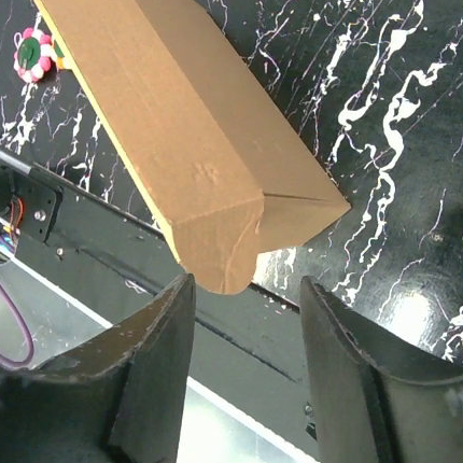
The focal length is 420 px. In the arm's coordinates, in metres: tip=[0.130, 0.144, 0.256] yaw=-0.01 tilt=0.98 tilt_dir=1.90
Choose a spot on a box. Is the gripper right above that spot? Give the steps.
Box: pixel (230, 183)
Going straight down, the gripper lands at: (371, 254)
Error right in the picture ~ -0.034 m
Error up in the picture ~ 0.042 m
Picture right, in the arm's axes = (cos(yaw), sin(yaw)) = (cos(-0.01), sin(-0.01)) = (1.000, -0.010)
Picture up, in the arm's axes = (-sin(yaw), cos(yaw)) = (0.010, 1.000)
Move = error right * picture right + error up * picture up = -0.034 * (1.000, -0.010) + 0.042 * (0.010, 1.000) = (-0.034, 0.042) m
Target = tip + move = (0.130, 0.144) + (-0.034, 0.042) = (0.096, 0.186) m
Length of the move = sqrt((-0.034)**2 + 0.042**2) = 0.054 m
Lined up (within 0.02 m)? 0.054 >= 0.02, so no
